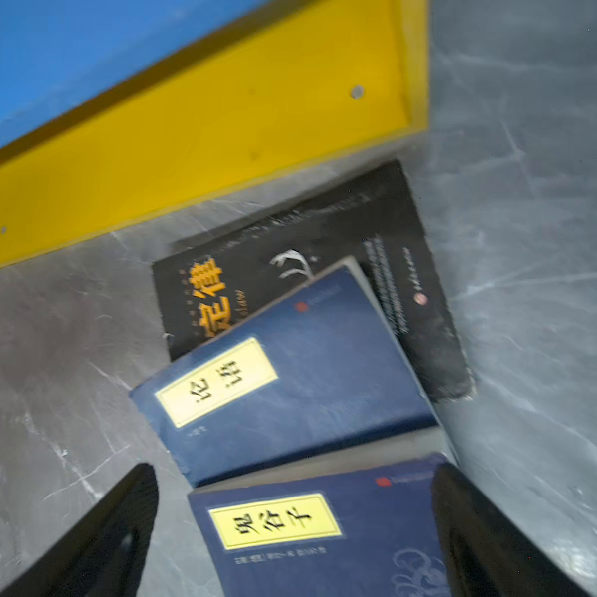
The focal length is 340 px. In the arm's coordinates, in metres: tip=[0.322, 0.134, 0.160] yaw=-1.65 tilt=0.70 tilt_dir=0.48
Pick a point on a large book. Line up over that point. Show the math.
Large book: at (298, 386)
Where the gripper would land: (368, 400)
Gap right in the image ~ -0.045 m
Gap up in the image ~ 0.005 m
Image right, in the arm's axes = (cos(yaw), sin(yaw)) = (cos(-1.65), sin(-1.65)) = (-0.079, -0.997)
Image up, in the arm's axes = (-sin(yaw), cos(yaw)) = (0.997, -0.079)
Move = gap right * image right + gap up * image up = -0.045 * (-0.079, -0.997) + 0.005 * (0.997, -0.079) = (0.009, 0.044) m
Goal = tip + move = (0.322, 0.134) + (0.009, 0.044) = (0.331, 0.178) m
Length of the move = sqrt(0.009**2 + 0.044**2) = 0.045 m
Already lined up (within 0.02 m)? 0.045 >= 0.02, so no
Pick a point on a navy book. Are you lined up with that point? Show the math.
Navy book: at (328, 536)
Where the gripper would land: (368, 400)
Gap right in the image ~ -0.029 m
Gap up in the image ~ -0.080 m
Image right, in the arm's axes = (cos(yaw), sin(yaw)) = (cos(-1.65), sin(-1.65)) = (-0.079, -0.997)
Image up, in the arm's axes = (-sin(yaw), cos(yaw)) = (0.997, -0.079)
Move = gap right * image right + gap up * image up = -0.029 * (-0.079, -0.997) + (-0.080) * (0.997, -0.079) = (-0.077, 0.035) m
Goal = tip + move = (0.322, 0.134) + (-0.077, 0.035) = (0.245, 0.169) m
Length of the move = sqrt((-0.077)**2 + 0.035**2) = 0.085 m
Lined up (within 0.02 m)? 0.085 >= 0.02, so no
